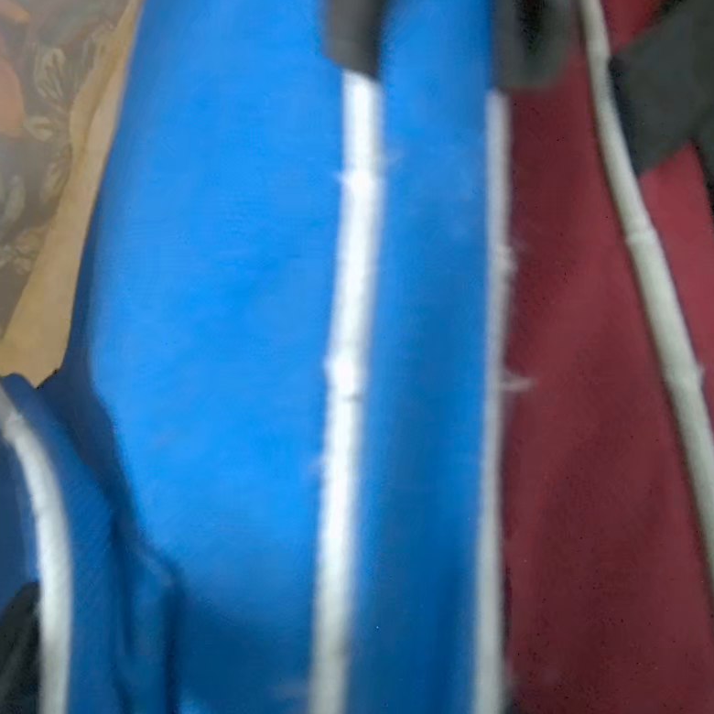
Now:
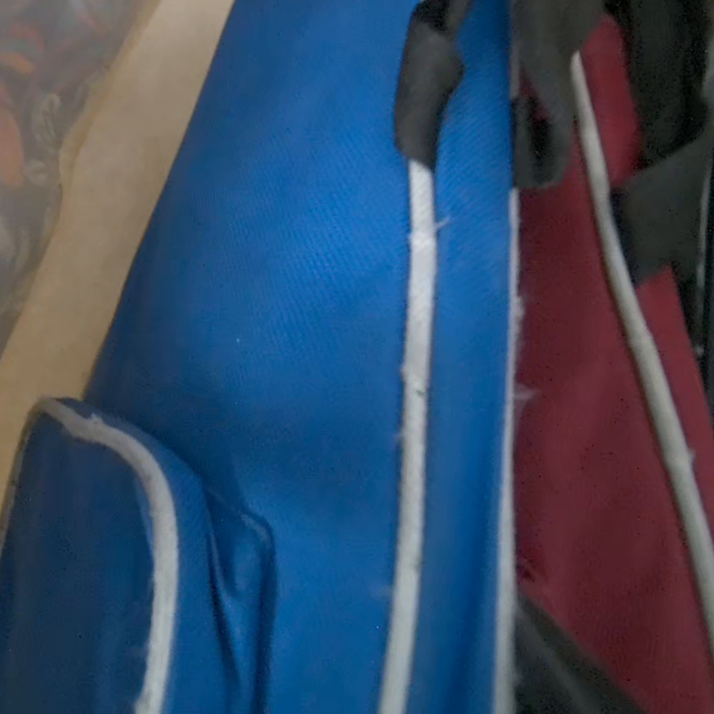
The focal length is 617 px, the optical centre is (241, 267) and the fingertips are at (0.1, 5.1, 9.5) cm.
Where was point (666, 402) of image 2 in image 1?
[670, 307]
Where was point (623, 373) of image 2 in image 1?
[619, 276]
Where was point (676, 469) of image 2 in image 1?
[681, 389]
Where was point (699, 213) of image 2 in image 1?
out of view
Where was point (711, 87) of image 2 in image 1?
out of view
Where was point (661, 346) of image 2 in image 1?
[667, 241]
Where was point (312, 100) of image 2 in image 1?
[232, 0]
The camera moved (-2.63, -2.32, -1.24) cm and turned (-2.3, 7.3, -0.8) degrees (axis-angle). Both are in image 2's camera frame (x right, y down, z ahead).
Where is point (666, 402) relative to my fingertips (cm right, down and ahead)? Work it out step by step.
Same point in image 1: (670, 307)
Lens distortion: small
Corrected for the turn = (670, 307) rotated by (2.3, -7.3, 0.8) degrees = (561, 285)
Disparity in y = 285 - 402 = -117 px
Pixels from centre = 285 - 267 = 18 px
Depth = (focal length * move down - pixels from centre * move ahead) / disparity = (617 * (-2.32) - 18 * (-1.24)) / (-117) = (-1431.44 - (-22.32)) / (-117) = -1409.12 / (-117) = 12.0 cm
Right of the camera ~ 8.3 cm
Down from the camera ~ 2.5 cm
Offset = (right, down, depth) - fingertips = (8.3, 2.5, 12.0) - (0.1, 5.1, 9.5) = (8.2, -2.6, 2.5) cm
Between the fingers? no
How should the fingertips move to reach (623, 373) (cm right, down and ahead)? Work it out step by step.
Same point in image 1: (619, 276)
Lens distortion: small
Corrected for the turn = (619, 276) rotated by (2.3, -7.3, 0.8) degrees = (518, 256)
Disparity in y = 256 - 373 = -117 px
Pixels from centre = 256 - 267 = -11 px
Depth = (focal length * move down - pixels from centre * move ahead) / disparity = (617 * (-2.32) - (-11) * (-1.24)) / (-117) = (-1431.44 - 13.64) / (-117) = -1445.08 / (-117) = 12.4 cm
Right of the camera = (x - centre x) * depth / focal length = (623 - 241) * 12.4 / 617 = 7.7 cm
Down from the camera = (y - centre y) * depth / focal length = (373 - 267) * 12.4 / 617 = 2.1 cm
Offset = (right, down, depth) - fingertips = (7.7, 2.1, 12.4) - (0.1, 5.1, 9.5) = (7.6, -3.0, 2.9) cm
Between the fingers? no
